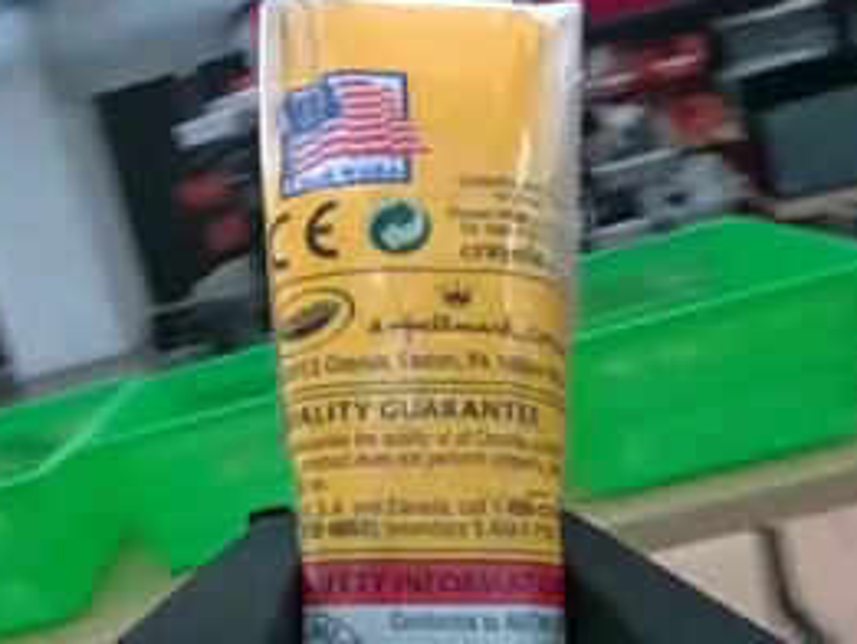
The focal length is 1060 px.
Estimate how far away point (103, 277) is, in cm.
500.9
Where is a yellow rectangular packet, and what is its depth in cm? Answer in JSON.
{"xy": [415, 87], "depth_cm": 9.5}
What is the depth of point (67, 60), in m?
4.829
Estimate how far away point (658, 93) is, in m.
2.207
